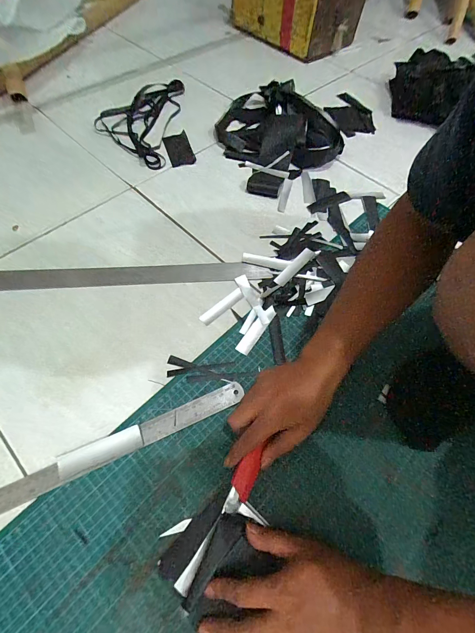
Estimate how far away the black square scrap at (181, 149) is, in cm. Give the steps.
Edges: (173, 134), (185, 165)
True size ~ 7.5 cm
Size in pixels = sqrt((185 - 173)**2 + (165 - 134)**2) = 33 px
Focal length ~ 300 px
Distance = focal length * true size / size in pixels = 300 * 7.5 / 33 = 68.2 cm
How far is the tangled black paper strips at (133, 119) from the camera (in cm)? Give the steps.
Edges: (94, 119), (172, 119)
True size ~ 18.4 cm
Size in pixels = 172 - 94 = 78 px
Distance = focal length * true size / size in pixels = 300 * 18.4 / 78 = 70.8 cm
